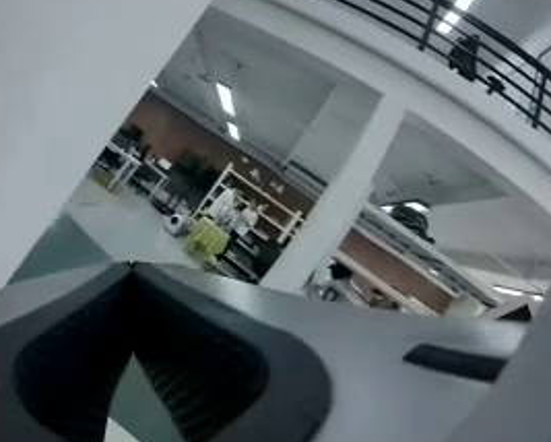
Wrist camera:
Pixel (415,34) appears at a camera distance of 2.88 m.
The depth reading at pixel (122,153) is 5.07 m.
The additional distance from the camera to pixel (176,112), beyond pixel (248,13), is 2.94 m.
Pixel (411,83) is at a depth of 2.48 m.
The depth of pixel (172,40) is 0.64 m.
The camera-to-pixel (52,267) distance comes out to 1.76 m.
